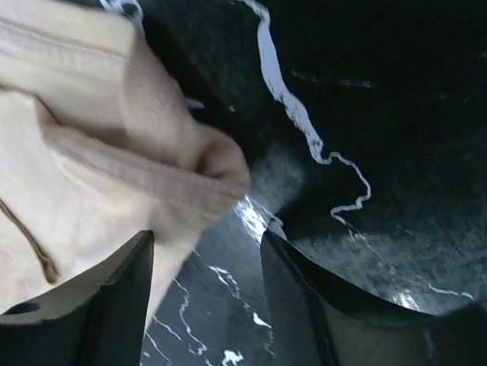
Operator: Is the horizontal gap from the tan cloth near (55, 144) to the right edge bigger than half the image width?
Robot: yes
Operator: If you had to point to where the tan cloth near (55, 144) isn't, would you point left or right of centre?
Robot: right
